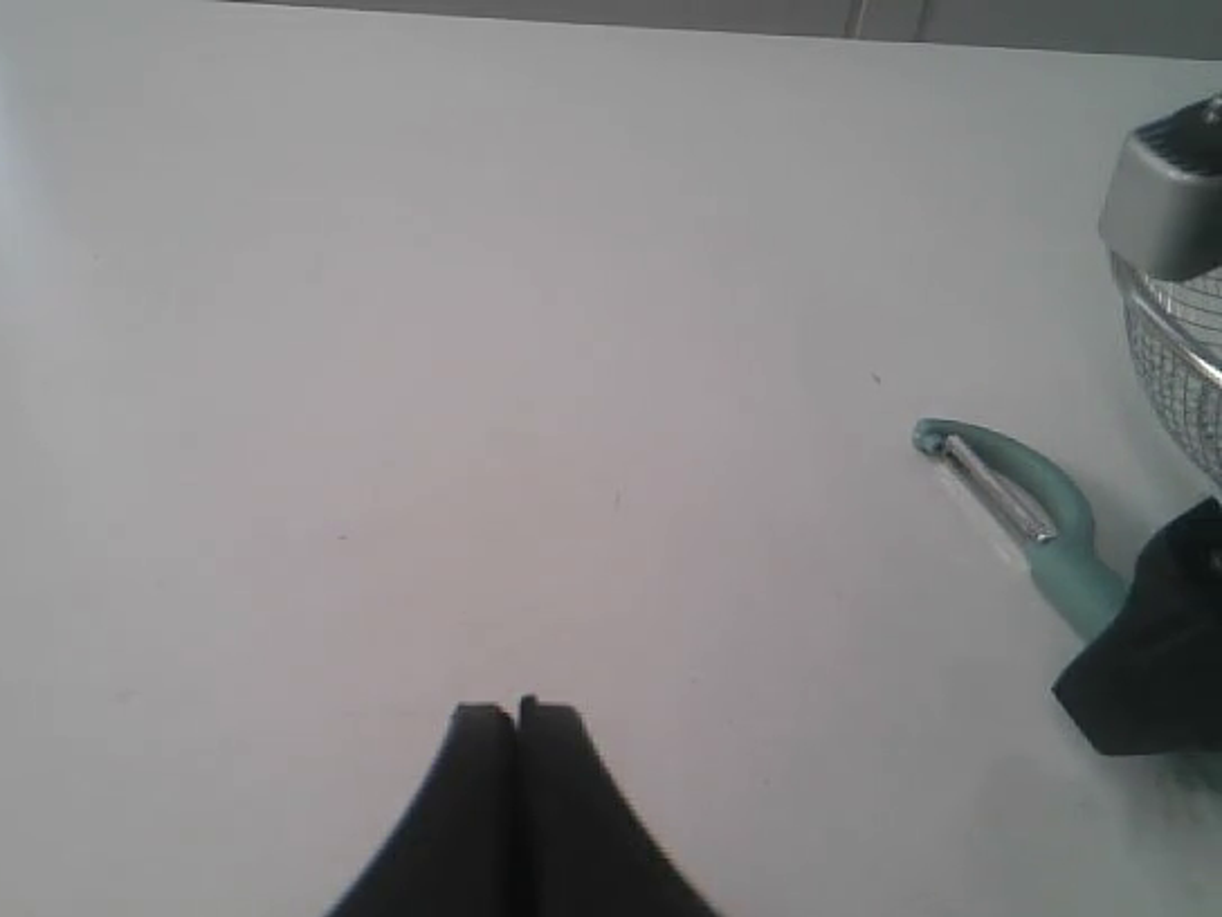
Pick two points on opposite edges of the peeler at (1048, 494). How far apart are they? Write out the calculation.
True span ≈ 2.5 cm
Edge pixels: (1008, 529), (1070, 476)
Span in the image = √((1070 - 1008)² + (529 - 476)²) = 82 px
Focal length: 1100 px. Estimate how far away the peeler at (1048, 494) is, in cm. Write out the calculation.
Depth = focal length · true span / span in the image = 1100 · 2.5 / 82 = 33.5 cm
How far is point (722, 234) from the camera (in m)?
0.486
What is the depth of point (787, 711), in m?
0.289
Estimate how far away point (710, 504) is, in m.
0.348
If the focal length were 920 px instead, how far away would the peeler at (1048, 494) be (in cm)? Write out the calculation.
Depth = focal length · true span / span in the image = 920 · 2.5 / 82 = 28.0 cm
